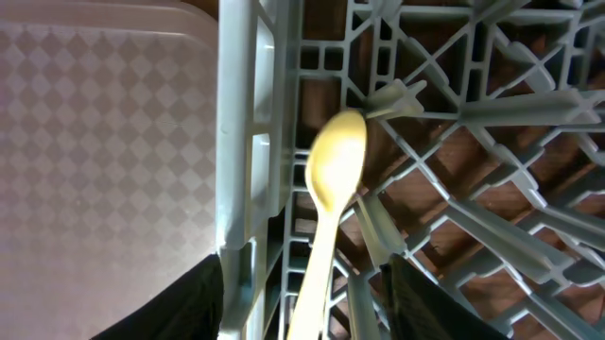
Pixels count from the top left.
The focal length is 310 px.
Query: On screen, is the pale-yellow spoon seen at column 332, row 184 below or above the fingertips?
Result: Above.
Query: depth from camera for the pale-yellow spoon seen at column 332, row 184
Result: 0.156 m.
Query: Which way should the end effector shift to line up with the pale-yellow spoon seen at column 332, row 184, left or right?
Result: Right.
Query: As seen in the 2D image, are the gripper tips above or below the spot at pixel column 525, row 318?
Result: Above.
